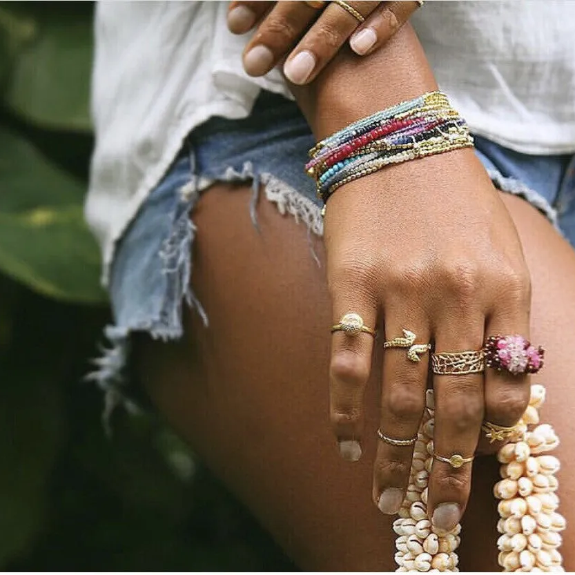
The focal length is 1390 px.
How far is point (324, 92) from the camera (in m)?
0.560
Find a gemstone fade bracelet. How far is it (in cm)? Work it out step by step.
Position in the image: (387, 141)
Endpoints: (306, 171), (457, 114)
Apparent size = sqrt((457 - 306)**2 + (171 - 114)**2) = 161 px
Actual size ~ 6.3 cm
Distance from the camera = focal length * actual size / apparent size = 1390 * 6.3 / 161 = 54.4 cm
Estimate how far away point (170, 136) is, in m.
0.634
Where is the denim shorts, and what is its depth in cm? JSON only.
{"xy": [275, 170], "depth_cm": 60.6}
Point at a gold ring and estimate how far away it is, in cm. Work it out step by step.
Position in the image: (458, 362)
Endpoints: (432, 364), (485, 361)
Apparent size = sqrt((485 - 432)**2 + (364 - 361)**2) = 53 px
Actual size ~ 2.0 cm
Distance from the camera = focal length * actual size / apparent size = 1390 * 2.0 / 53 = 52.5 cm
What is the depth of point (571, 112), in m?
0.638
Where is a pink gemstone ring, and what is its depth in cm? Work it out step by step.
Position in the image: (513, 355)
Endpoints: (482, 348), (543, 361)
Apparent size = sqrt((543 - 482)**2 + (361 - 348)**2) = 62 px
Actual size ~ 2.3 cm
Distance from the camera = focal length * actual size / apparent size = 1390 * 2.3 / 62 = 51.6 cm
